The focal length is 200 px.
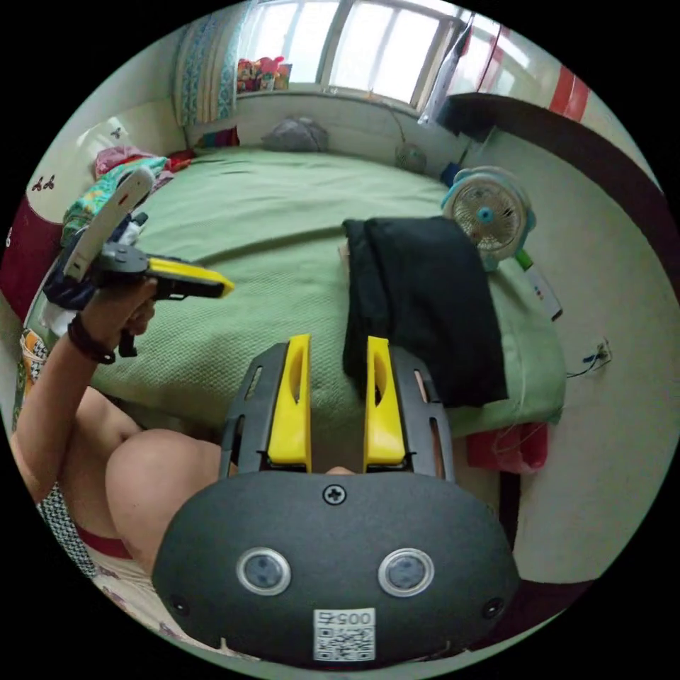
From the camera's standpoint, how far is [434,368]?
0.231 m

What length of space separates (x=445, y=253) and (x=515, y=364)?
0.321m

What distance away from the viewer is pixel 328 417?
0.908ft

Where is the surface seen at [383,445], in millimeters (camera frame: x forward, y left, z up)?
(64, -15, -35)

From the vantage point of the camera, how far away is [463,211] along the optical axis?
443mm

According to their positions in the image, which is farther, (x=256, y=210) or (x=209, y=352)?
(x=256, y=210)

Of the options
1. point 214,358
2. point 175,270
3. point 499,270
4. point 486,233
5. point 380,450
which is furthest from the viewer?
point 499,270

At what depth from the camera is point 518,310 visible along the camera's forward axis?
0.442 metres

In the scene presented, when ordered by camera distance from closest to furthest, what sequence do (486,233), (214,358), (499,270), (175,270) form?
(175,270) < (214,358) < (486,233) < (499,270)

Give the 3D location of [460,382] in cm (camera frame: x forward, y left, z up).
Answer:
(23.7, -16.0, -5.0)

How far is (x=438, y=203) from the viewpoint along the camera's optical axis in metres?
0.709

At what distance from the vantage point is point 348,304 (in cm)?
33.9

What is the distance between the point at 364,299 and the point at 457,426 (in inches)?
11.44

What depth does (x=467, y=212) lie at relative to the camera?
1.435 feet

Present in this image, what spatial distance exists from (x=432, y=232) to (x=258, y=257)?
335 mm

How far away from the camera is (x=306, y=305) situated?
32.6 cm

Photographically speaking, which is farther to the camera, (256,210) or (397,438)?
(256,210)

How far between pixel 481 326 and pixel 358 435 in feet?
0.818

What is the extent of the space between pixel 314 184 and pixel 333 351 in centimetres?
66.7

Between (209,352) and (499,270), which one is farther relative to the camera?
(499,270)

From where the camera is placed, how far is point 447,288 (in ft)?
0.830

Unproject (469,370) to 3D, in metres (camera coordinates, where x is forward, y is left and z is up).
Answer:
(0.235, -0.172, -0.034)

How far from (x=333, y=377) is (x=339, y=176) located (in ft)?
2.830
